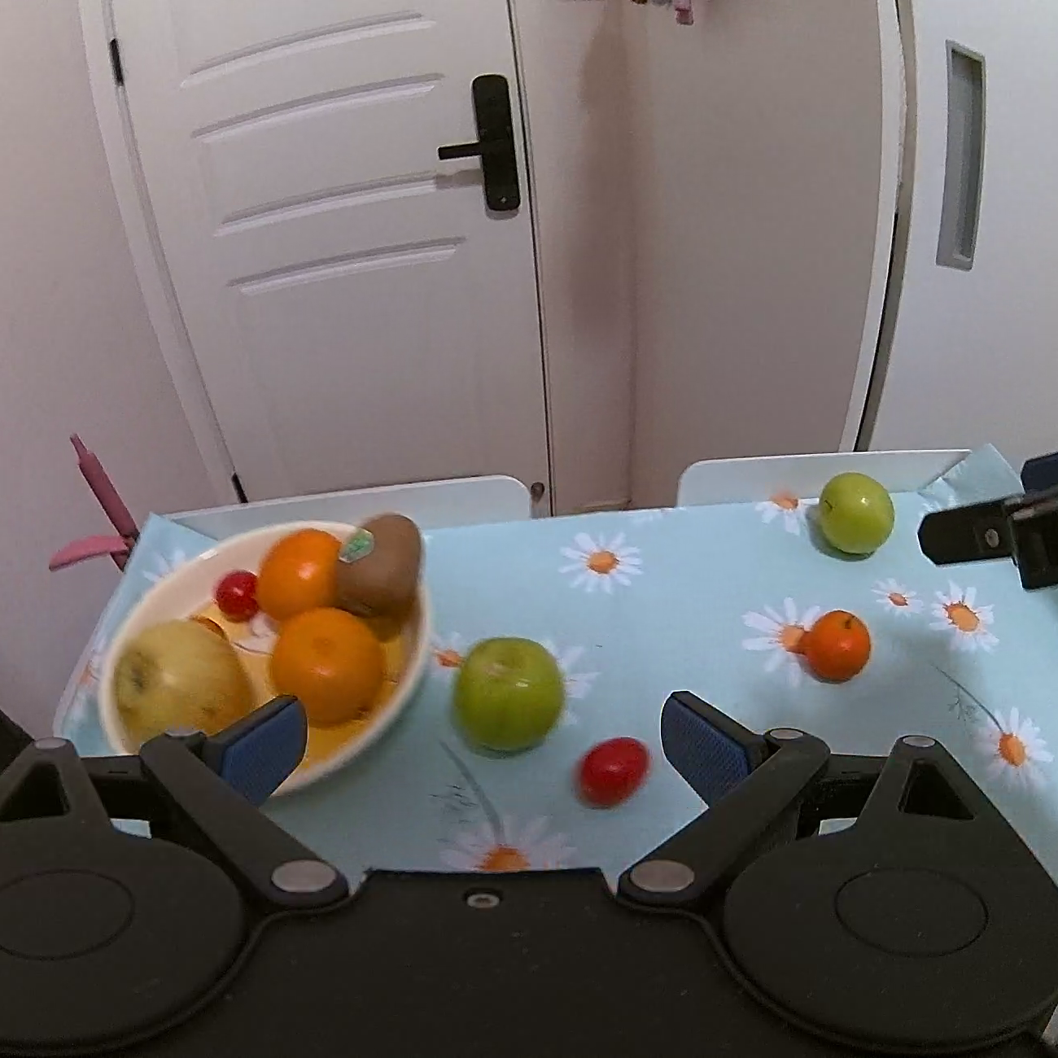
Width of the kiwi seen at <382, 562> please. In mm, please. Around 43 millimeters, I'd say.
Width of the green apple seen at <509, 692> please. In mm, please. Around 52 millimeters, I'd say.
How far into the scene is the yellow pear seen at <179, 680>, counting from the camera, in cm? It's roughly 25.5 centimeters from the lens.
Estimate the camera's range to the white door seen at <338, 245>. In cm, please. About 105.6 centimeters.
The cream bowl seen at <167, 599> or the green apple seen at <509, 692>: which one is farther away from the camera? I'd go with the cream bowl.
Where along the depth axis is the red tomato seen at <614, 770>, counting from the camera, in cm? Around 24.9 centimeters.
